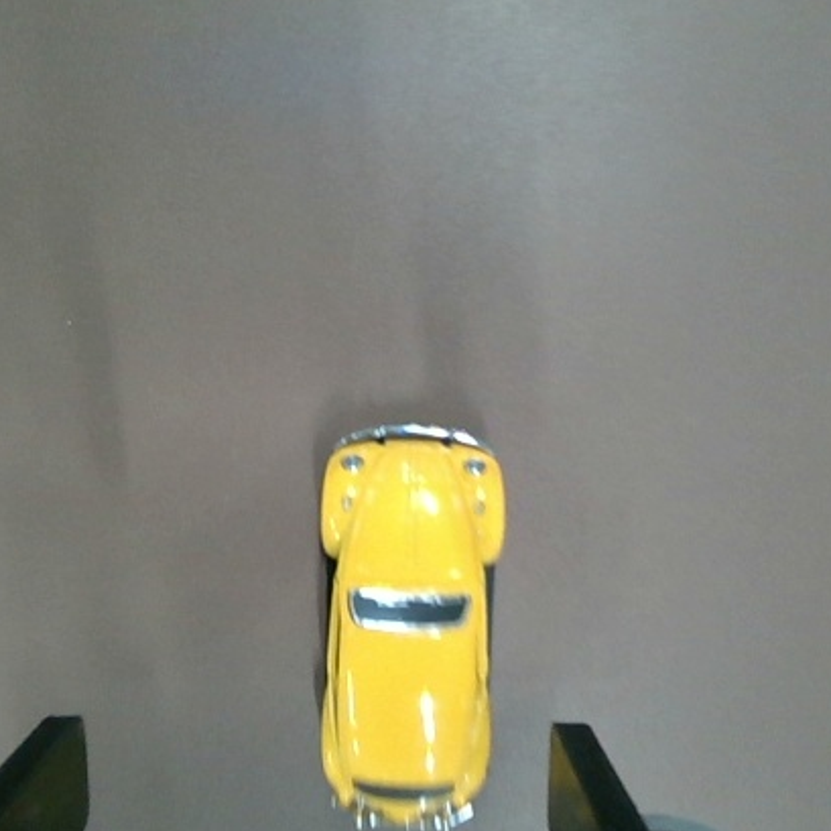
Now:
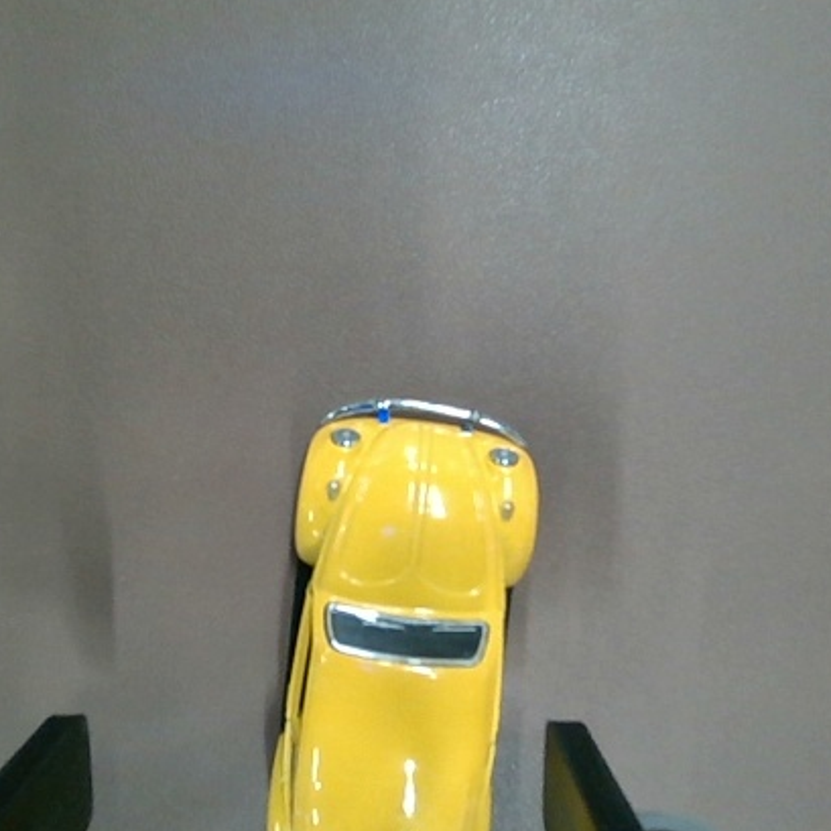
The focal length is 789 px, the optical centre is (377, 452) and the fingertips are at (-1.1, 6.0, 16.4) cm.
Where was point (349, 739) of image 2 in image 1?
[375, 689]
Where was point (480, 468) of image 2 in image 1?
[457, 477]
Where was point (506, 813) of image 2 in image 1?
[506, 736]
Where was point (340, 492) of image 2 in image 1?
[352, 505]
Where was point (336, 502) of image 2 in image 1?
[349, 513]
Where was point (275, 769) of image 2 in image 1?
[324, 713]
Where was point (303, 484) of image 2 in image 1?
[324, 498]
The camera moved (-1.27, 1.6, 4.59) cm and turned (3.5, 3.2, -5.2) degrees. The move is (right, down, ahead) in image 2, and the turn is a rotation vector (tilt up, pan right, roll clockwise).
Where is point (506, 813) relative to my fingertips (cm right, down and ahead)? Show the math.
In image 1: (506, 736)
Lens distortion: small
Corrected for the turn = (506, 736) rotated by (-3.5, -3.2, 5.2) degrees = (435, 798)
Disparity in x = 435 - 506 = -71 px
Pixels from centre = 435 - 377 = 58 px
Depth = (focal length * move right - pixels from centre * move ahead) / disparity = (789 * (-1.27) - 58 * 4.59) / (-71) = (-1002.03 - 266.22) / (-71) = -1268.25 / (-71) = 17.9 cm
Right of the camera = (x - centre x) * depth / focal length = (506 - 377) * 17.9 / 789 = 2.9 cm
Down from the camera = (y - centre y) * depth / focal length = (813 - 452) * 17.9 / 789 = 8.2 cm
From the fingertips = (right, down, depth) - fingertips = (2.9, 8.2, 17.9) - (-1.1, 6.0, 16.4) = (4.0, 2.2, 1.5) cm
Between the fingers? no
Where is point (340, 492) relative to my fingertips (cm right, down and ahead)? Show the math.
In image 1: (352, 505)
Lens distortion: small
Corrected for the turn = (352, 505) rotated by (-3.5, -3.2, 5.2) degrees = (301, 549)
Disparity in y = 549 - 492 = 57 px
Pixels from centre = 549 - 452 = 97 px
Depth = (focal length * move down - pixels from centre * move ahead) / disparity = (789 * 1.6 - 97 * 4.59) / 57 = (1262.4 - 445.23) / 57 = 817.17 / 57 = 14.3 cm
Right of the camera = (x - centre x) * depth / focal length = (340 - 377) * 14.3 / 789 = -0.7 cm
Down from the camera = (y - centre y) * depth / focal length = (492 - 452) * 14.3 / 789 = 0.7 cm
From the fingertips = (right, down, depth) - fingertips = (-0.7, 0.7, 14.3) - (-1.1, 6.0, 16.4) = (0.4, -5.3, -2.1) cm
Between the fingers? no
